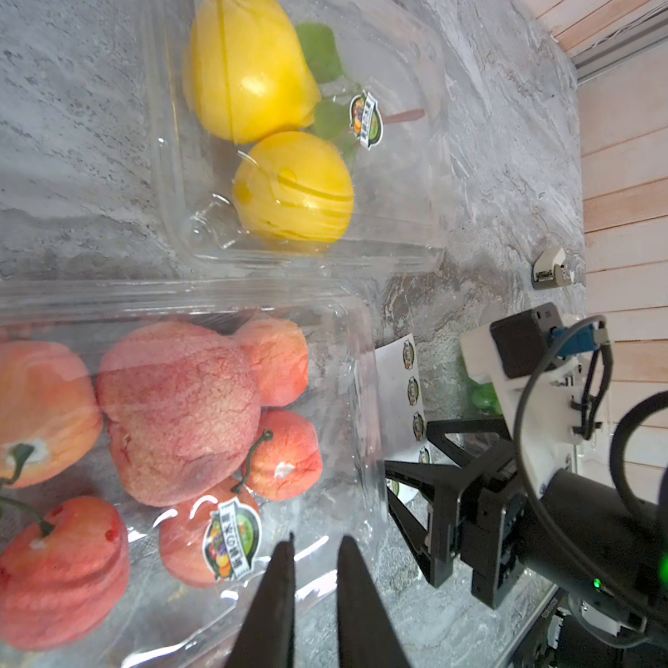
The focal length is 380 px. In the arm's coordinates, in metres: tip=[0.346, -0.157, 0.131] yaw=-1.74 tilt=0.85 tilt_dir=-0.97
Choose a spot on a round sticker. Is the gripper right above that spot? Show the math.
Round sticker: at (366, 121)
Going straight down, the gripper lands at: (207, 491)
Error right in the picture ≈ 0.057 m
Error up in the picture ≈ 0.151 m
Picture right, in the arm's axes = (cos(yaw), sin(yaw)) = (cos(-1.74), sin(-1.74)) = (-0.168, -0.986)
Picture up, in the arm's axes = (-sin(yaw), cos(yaw)) = (0.986, -0.168)
Move = error right × picture right + error up × picture up = 0.057 × (-0.168, -0.986) + 0.151 × (0.986, -0.168) = (0.139, -0.082) m
Goal = tip + move = (0.346, -0.157) + (0.139, -0.082) = (0.485, -0.239) m
Distance to move = √(0.139² + (-0.082)²) = 0.161 m
Lined up (within 0.02 m)? 0.161 ≥ 0.02, so no
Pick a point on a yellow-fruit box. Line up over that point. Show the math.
Yellow-fruit box: at (293, 132)
Going straight down, the gripper lands at: (207, 491)
Error right in the picture ≈ 0.037 m
Error up in the picture ≈ 0.151 m
Picture right, in the arm's axes = (cos(yaw), sin(yaw)) = (cos(-1.74), sin(-1.74)) = (-0.168, -0.986)
Picture up, in the arm's axes = (-sin(yaw), cos(yaw)) = (0.986, -0.168)
Move = error right × picture right + error up × picture up = 0.037 × (-0.168, -0.986) + 0.151 × (0.986, -0.168) = (0.143, -0.062) m
Goal = tip + move = (0.346, -0.157) + (0.143, -0.062) = (0.489, -0.219) m
Distance to move = √(0.143² + (-0.062)²) = 0.156 m
Lined up to begin with (within 0.02 m)? 0.156 ≥ 0.02, so no
